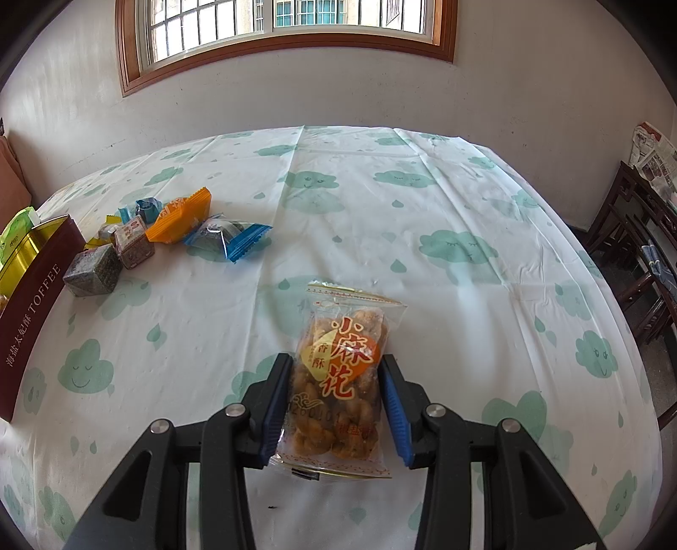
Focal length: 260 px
what is distance of the counter at <423, 211> to the camera
Answer in cm.
22.2
Order the spot at <133, 173> and the spot at <487, 211> by distance to the camera: which is closest?
spot at <487, 211>
The spot at <351, 455> — depth in cm?
8.8
Distance from camera: which is greater, the spot at <306, 365> or the spot at <543, 243>?
spot at <543, 243>
depth check: the spot at <194, 451> beyond the spot at <426, 209>? (yes/no)
No
Could you work out the distance between the counter at <423, 211> and the spot at <426, 209> in cm?
0.6
Say how far the spot at <306, 365> is from the spot at <194, 451>. Answer in cm.
5.7
Kindly provide the distance between the spot at <133, 173> and the spot at <543, 243>. Answer in cm.
62.4
